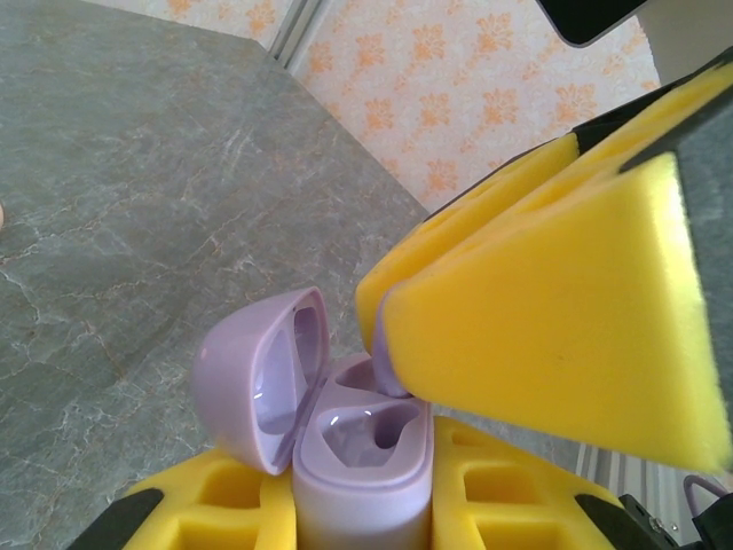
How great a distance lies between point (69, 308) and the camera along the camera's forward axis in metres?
0.252

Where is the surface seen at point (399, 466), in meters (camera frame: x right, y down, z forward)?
(0.005, 0.026, 0.061)

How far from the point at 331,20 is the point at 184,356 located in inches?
24.87

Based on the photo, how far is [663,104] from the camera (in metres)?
0.068

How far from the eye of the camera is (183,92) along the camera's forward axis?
1.564ft

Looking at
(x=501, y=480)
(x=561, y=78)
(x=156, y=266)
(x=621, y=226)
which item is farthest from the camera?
(x=561, y=78)

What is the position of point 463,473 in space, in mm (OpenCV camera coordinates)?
(15, 29, 66)

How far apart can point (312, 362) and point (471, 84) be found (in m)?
0.627

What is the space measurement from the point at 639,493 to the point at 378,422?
52.9cm

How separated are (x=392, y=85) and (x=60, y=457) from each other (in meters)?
0.636

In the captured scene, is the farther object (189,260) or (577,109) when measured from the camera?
(577,109)

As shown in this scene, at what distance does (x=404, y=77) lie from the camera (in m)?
0.671

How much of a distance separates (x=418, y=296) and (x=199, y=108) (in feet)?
1.595

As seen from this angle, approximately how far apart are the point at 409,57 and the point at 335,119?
0.141m

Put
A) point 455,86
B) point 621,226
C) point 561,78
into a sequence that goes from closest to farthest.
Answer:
point 621,226
point 561,78
point 455,86

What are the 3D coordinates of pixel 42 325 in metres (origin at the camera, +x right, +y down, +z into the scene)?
(-0.169, 0.027, 0.238)

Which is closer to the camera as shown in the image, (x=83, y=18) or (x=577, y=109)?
(x=83, y=18)

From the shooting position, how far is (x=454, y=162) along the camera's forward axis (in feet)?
2.178

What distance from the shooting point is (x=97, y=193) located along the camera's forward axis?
0.319 meters

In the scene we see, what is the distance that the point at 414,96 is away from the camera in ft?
2.200

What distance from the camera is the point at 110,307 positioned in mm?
267

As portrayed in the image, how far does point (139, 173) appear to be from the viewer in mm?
356

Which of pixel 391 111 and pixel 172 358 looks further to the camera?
pixel 391 111
